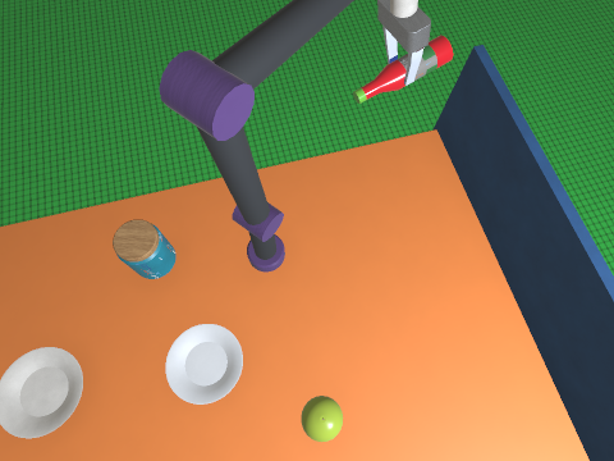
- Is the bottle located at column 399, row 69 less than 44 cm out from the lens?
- no
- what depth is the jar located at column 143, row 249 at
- approximately 75.8 cm
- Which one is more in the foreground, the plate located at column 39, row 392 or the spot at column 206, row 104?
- the spot at column 206, row 104
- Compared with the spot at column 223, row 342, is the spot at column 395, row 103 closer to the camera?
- no
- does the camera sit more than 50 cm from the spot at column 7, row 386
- yes
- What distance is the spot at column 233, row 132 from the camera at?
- approximately 40.3 cm
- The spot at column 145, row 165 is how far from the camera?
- approximately 192.8 cm
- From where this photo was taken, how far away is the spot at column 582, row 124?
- approximately 205.1 cm
